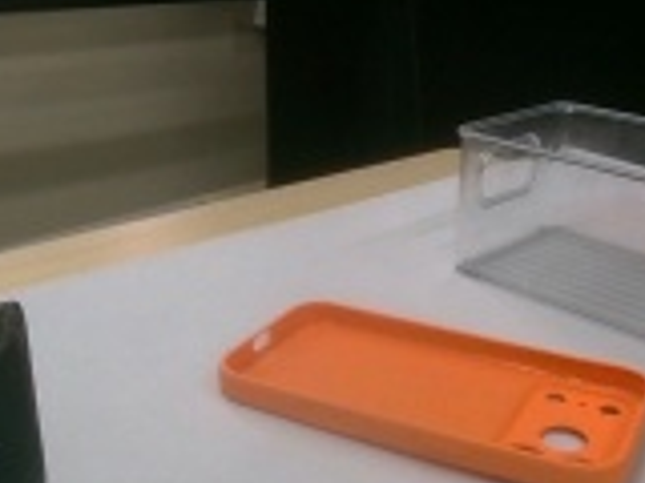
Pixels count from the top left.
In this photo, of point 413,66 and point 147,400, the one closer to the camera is point 147,400.
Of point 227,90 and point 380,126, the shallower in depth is point 380,126.
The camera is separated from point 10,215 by 1.59 m.
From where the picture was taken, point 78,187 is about 1.67 m away.
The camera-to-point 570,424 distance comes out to 0.30 m.
